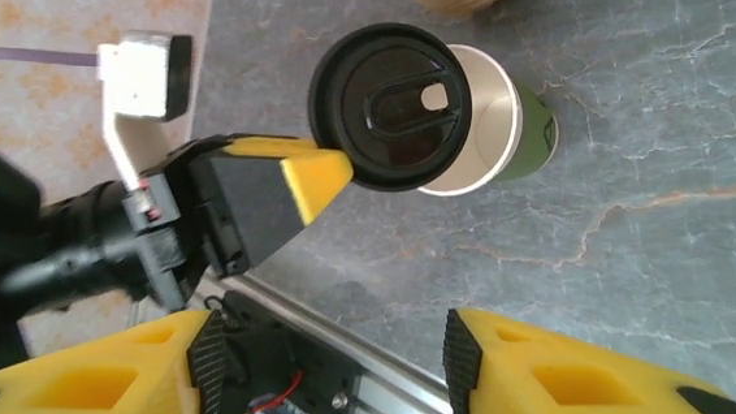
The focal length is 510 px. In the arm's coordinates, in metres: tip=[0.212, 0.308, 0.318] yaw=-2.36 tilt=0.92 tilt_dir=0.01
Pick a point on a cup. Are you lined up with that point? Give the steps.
Cup: pixel (512, 137)
Going straight down, the gripper lands at: (669, 245)
Error right in the picture ~ -0.044 m
Error up in the picture ~ 0.059 m
Picture right, in the arm's axes = (cos(yaw), sin(yaw)) = (cos(-2.36), sin(-2.36)) = (-0.710, -0.704)
Picture up, in the arm's axes = (-sin(yaw), cos(yaw)) = (0.704, -0.710)
Move = error right * picture right + error up * picture up = -0.044 * (-0.710, -0.704) + 0.059 * (0.704, -0.710) = (0.073, -0.011) m
New position = tip + move = (0.212, 0.308) + (0.073, -0.011) = (0.285, 0.297) m
Distance to move = sqrt(0.073**2 + (-0.011)**2) = 0.074 m
Lined up (within 0.02 m)? 0.074 >= 0.02, so no
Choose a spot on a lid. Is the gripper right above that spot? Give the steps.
Lid: pixel (368, 112)
Going straight down, the gripper lands at: (669, 245)
Error right in the picture ~ -0.093 m
Error up in the picture ~ 0.071 m
Picture right, in the arm's axes = (cos(yaw), sin(yaw)) = (cos(-2.36), sin(-2.36)) = (-0.710, -0.704)
Picture up, in the arm's axes = (-sin(yaw), cos(yaw)) = (0.704, -0.710)
Move = error right * picture right + error up * picture up = -0.093 * (-0.710, -0.704) + 0.071 * (0.704, -0.710) = (0.116, 0.015) m
New position = tip + move = (0.212, 0.308) + (0.116, 0.015) = (0.328, 0.323) m
Distance to move = sqrt(0.116**2 + 0.015**2) = 0.117 m
Lined up (within 0.02 m)? 0.117 >= 0.02, so no
